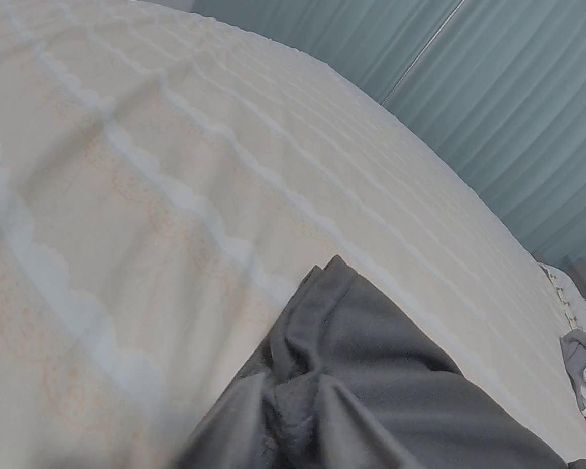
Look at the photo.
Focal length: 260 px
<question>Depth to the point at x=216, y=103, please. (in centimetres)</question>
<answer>23.2</answer>
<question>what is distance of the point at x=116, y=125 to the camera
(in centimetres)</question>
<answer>14.3</answer>
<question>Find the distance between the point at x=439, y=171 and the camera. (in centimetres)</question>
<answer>72.4</answer>
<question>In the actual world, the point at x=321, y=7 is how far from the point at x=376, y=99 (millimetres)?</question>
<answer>667</answer>
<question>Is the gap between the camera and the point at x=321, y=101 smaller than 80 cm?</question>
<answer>Yes.</answer>
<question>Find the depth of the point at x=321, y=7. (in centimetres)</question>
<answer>130.2</answer>
